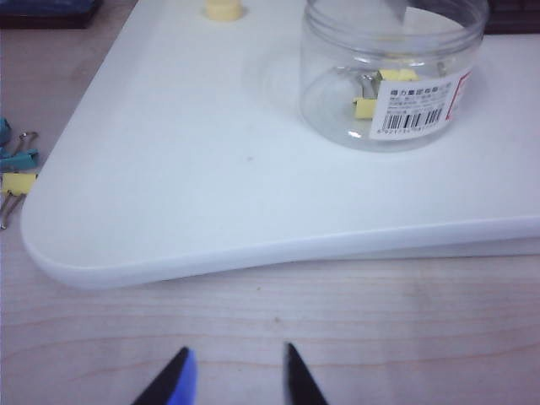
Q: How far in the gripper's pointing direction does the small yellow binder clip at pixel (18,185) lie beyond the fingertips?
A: Around 18.6 centimetres forward.
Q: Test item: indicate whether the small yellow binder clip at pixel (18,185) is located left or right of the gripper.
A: My answer: left.
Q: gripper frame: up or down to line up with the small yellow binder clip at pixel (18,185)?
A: The gripper should go down.
